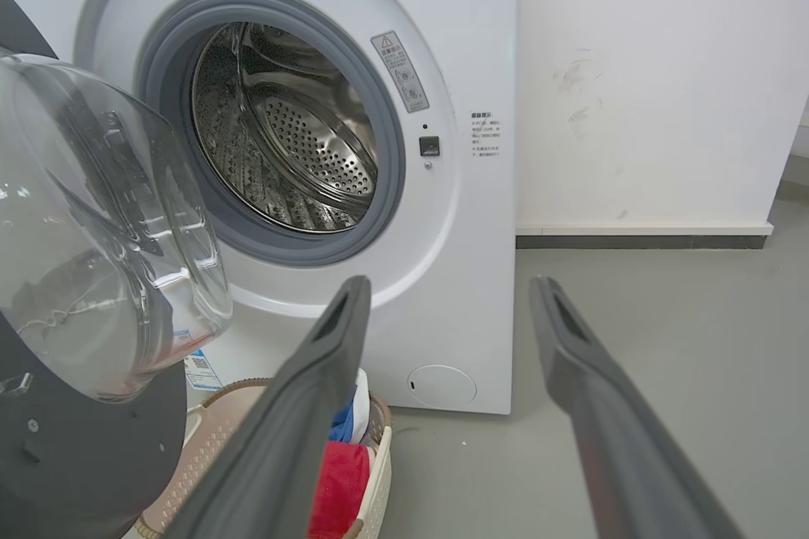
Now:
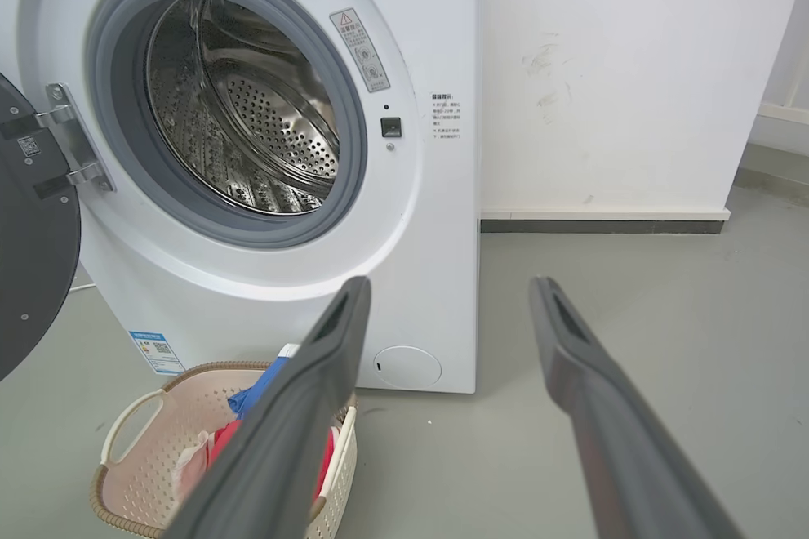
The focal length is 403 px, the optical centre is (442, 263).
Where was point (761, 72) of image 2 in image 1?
[803, 82]
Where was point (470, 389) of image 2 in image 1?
[505, 410]
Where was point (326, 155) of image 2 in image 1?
[359, 173]
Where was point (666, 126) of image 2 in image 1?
[704, 138]
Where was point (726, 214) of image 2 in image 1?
[769, 228]
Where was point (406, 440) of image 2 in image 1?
[439, 461]
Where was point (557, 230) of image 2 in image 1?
[591, 246]
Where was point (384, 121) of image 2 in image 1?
[422, 140]
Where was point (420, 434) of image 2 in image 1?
[454, 456]
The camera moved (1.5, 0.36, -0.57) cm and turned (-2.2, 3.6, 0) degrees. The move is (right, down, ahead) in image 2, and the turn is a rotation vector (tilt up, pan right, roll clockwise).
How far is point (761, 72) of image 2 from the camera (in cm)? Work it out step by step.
In image 1: (803, 82)
Lens distortion: too large to triangulate
Estimated depth: about 91.1 cm
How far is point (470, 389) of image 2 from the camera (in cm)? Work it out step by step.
In image 1: (505, 410)
Lens distortion: small
Without the rotation = (505, 410) rotated by (2.2, -3.6, 0) degrees = (479, 392)
Parallax in x = 479 - 470 = 9 px, too small to triangulate
Estimated depth: about 69.0 cm
